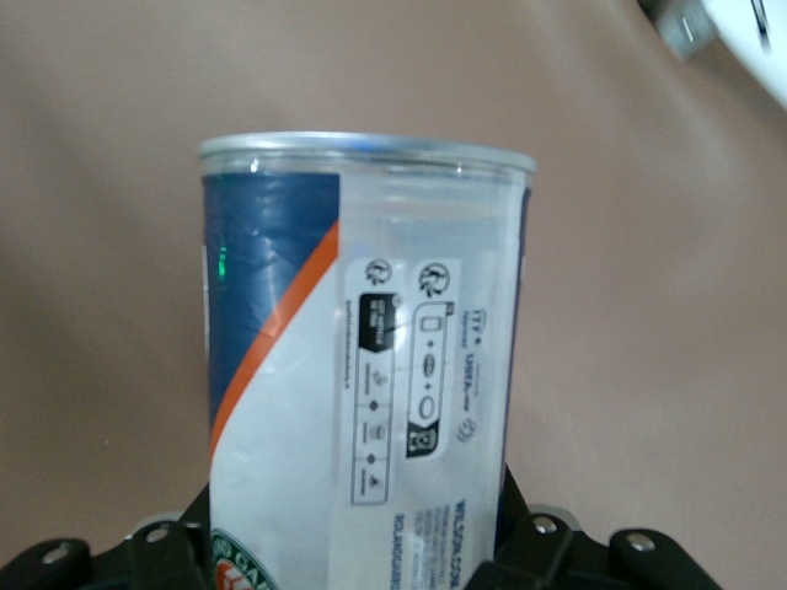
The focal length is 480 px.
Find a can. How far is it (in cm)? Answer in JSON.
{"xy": [364, 252], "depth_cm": 8.6}
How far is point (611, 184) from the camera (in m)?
0.355
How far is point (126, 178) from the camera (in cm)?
37.0
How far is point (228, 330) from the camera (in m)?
0.092
